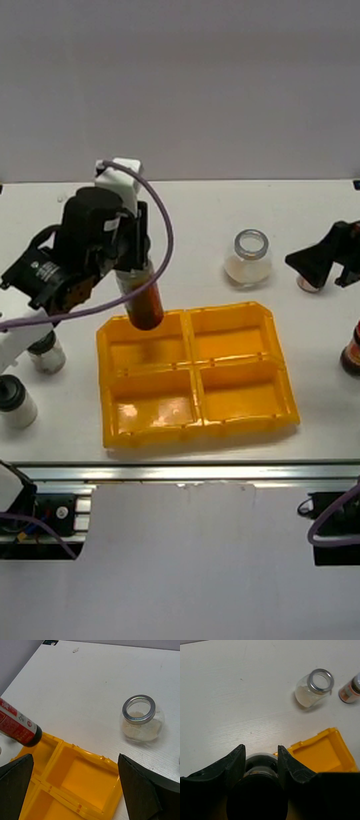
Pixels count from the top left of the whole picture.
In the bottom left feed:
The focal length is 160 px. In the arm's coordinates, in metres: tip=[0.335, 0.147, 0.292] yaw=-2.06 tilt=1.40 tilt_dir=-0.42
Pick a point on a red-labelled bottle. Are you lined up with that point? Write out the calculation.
Red-labelled bottle: pixel (5, 721)
Where the gripper would land if it went straight down: (125, 798)
Gap right in the picture: about -0.195 m
Gap up in the picture: about 0.134 m
Picture right, in the arm's axes = (cos(yaw), sin(yaw)) = (cos(-2.06), sin(-2.06)) = (-0.470, -0.883)
Picture up, in the arm's axes = (-sin(yaw), cos(yaw)) = (0.883, -0.470)
Move = gap right * picture right + gap up * picture up = -0.195 * (-0.470, -0.883) + 0.134 * (0.883, -0.470) = (0.210, 0.109) m
New position = tip + move = (0.335, 0.147) + (0.210, 0.109) = (0.545, 0.256) m
Length of the move = sqrt(0.210^2 + 0.109^2) = 0.237 m
Lined up (within 0.02 m)? 0.237 >= 0.02, so no
